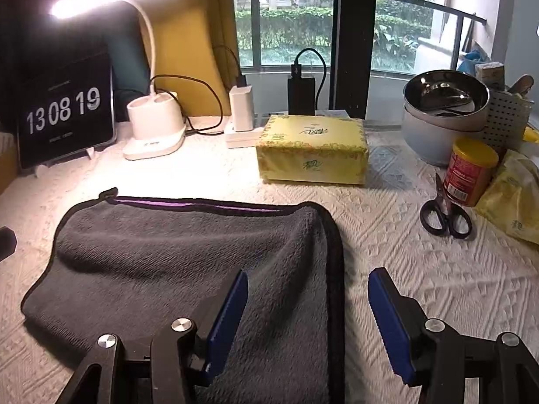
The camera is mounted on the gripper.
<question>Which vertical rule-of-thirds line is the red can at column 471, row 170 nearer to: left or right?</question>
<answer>right</answer>
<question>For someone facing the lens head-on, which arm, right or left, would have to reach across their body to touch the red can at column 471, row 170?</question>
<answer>right</answer>
